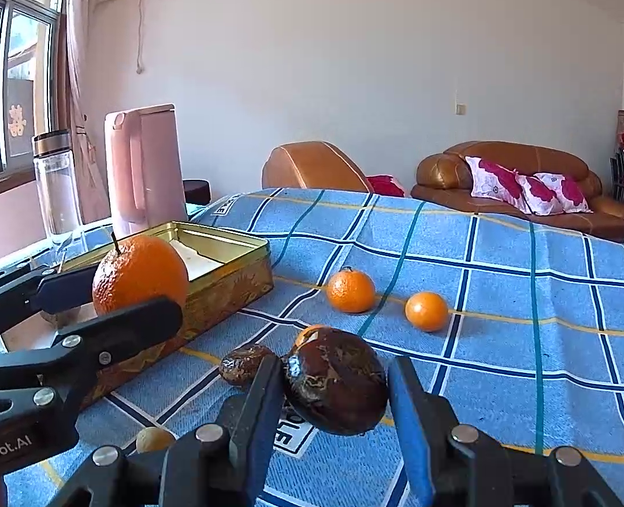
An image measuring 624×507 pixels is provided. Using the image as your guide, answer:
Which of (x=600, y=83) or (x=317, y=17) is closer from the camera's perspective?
(x=317, y=17)

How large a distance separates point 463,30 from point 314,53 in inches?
51.80

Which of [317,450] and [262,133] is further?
[262,133]

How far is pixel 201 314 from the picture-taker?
306 millimetres

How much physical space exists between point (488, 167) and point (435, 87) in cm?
82.5

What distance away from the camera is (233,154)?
250.6cm

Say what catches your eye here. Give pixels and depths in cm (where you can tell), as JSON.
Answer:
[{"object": "orange", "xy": [139, 275], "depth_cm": 13.1}, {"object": "dark brown wrinkled fruit", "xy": [335, 388], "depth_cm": 10.1}, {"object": "clear bottle", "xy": [55, 182]}, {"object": "pink kettle", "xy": [145, 171], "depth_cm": 49.1}]

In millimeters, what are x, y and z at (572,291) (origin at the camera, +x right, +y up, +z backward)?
(281, -38, -307)

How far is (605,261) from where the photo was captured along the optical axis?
31.5cm

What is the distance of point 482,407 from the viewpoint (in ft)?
0.668

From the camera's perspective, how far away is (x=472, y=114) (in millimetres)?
2652

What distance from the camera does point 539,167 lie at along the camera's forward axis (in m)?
2.533

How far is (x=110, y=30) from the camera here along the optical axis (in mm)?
1946

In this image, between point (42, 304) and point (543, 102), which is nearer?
point (42, 304)

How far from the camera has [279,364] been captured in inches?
4.40

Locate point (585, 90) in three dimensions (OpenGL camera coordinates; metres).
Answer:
(2.897, 1.832, -2.674)

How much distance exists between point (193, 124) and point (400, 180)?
1.663 m

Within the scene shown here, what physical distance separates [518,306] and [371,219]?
22.5 cm
